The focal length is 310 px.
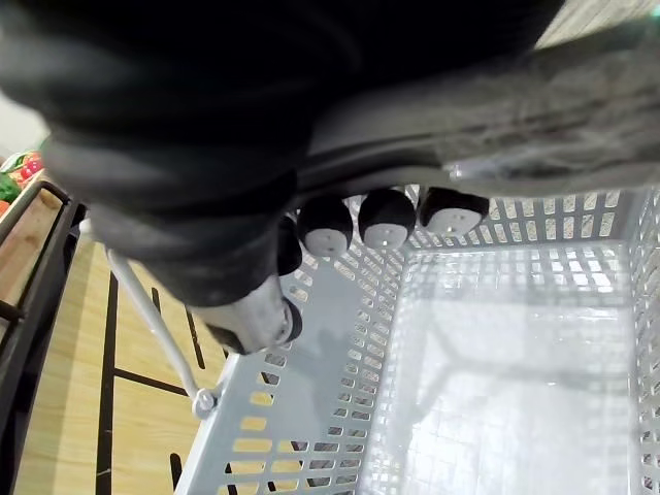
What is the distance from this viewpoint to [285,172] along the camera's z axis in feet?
0.212

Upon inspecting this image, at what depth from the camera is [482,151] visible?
7.1 centimetres

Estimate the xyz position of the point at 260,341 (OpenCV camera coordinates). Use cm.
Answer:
(-1.9, 2.6, 9.8)

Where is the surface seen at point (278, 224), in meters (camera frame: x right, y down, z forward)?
(-0.010, -0.009, 0.077)

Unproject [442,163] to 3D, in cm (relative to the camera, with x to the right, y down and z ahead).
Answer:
(3.1, -2.4, 7.8)

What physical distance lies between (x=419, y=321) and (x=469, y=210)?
0.885ft

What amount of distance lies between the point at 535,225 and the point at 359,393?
22.5 cm

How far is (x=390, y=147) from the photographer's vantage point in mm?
76

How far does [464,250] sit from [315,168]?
308 mm

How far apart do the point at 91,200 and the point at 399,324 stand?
1.074 feet

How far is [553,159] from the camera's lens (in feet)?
0.227

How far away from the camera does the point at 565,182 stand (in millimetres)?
75

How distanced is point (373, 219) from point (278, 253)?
0.104 feet

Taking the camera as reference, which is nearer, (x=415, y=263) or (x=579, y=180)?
(x=579, y=180)

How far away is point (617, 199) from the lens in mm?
241

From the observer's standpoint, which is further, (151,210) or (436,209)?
(436,209)

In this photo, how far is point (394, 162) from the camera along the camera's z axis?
3.18 inches

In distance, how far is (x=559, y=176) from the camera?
74 millimetres

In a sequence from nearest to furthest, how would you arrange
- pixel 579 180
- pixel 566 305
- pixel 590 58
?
pixel 590 58
pixel 579 180
pixel 566 305

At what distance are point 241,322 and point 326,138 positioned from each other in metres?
0.052

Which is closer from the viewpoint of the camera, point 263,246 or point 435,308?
point 263,246

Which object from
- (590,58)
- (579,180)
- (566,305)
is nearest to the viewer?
(590,58)

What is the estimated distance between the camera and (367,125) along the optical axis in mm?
70
